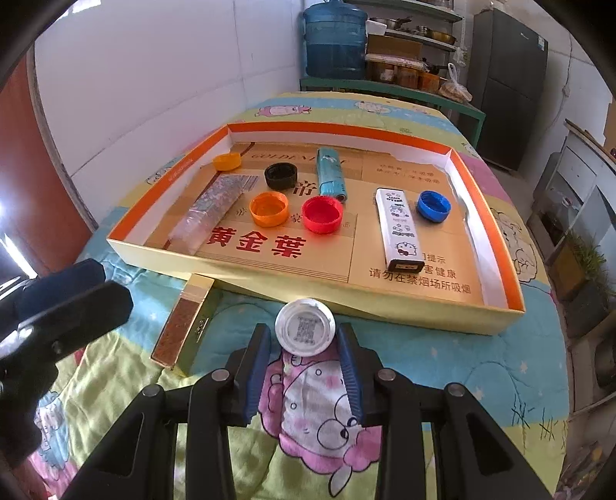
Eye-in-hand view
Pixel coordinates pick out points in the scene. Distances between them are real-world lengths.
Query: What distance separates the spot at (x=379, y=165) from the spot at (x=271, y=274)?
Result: ~19.8 cm
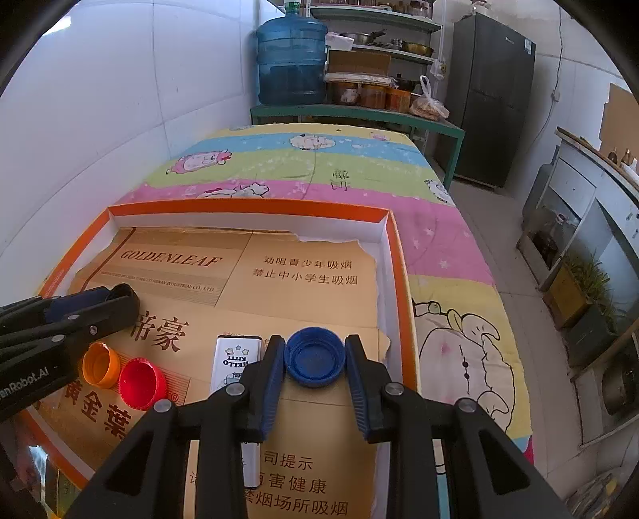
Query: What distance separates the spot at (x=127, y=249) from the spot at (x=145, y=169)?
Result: ~26.8 cm
